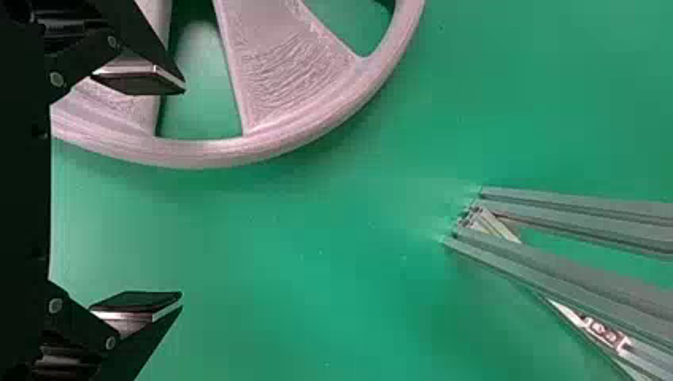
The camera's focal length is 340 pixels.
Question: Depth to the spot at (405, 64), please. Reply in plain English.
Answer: The spot at (405, 64) lies at roughly 0.264 meters from the camera.

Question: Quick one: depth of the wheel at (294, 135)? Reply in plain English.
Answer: Along the camera's viewing axis, the wheel at (294, 135) is 0.208 meters out.

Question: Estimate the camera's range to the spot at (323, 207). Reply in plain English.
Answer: The camera sees the spot at (323, 207) at a depth of 0.257 meters.

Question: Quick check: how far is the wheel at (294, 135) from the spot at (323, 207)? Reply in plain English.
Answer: As the crow flies, the wheel at (294, 135) to the spot at (323, 207) is 0.068 meters.

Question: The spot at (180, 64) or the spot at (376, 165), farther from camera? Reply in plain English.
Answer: When the spot at (180, 64) and the spot at (376, 165) are compared by camera distance, the farther is the spot at (376, 165).

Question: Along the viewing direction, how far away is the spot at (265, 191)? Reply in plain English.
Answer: Relative to the camera, the spot at (265, 191) sits at a depth of 0.245 meters.

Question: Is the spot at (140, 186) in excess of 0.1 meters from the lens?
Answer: yes

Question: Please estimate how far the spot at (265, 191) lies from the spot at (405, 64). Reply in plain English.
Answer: Measured point to point, the spot at (265, 191) and the spot at (405, 64) are 0.144 meters apart.

